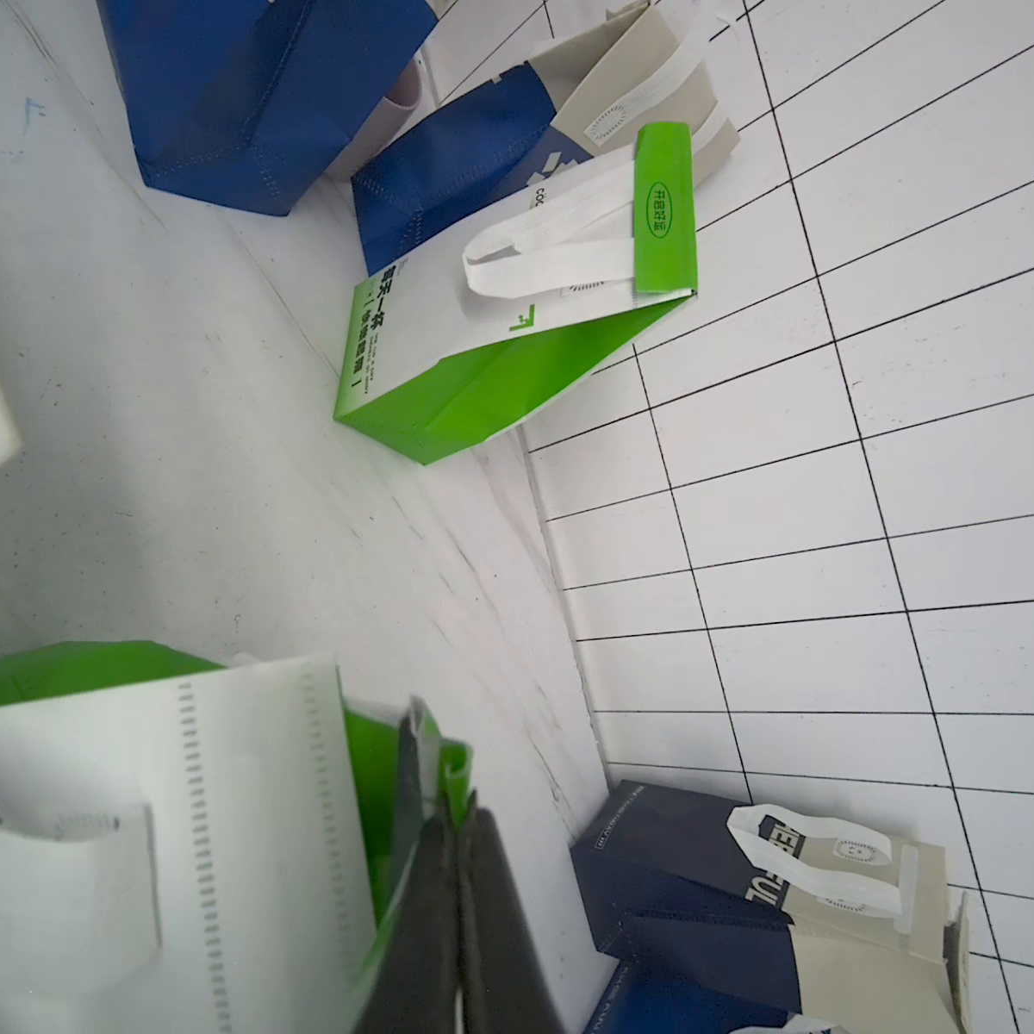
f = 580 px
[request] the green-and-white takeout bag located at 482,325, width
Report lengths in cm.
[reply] 13.4 centimetres.
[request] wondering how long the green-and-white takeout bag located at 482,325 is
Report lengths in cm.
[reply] 27.3 centimetres.
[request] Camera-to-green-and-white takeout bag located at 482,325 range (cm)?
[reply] 36.4 centimetres.
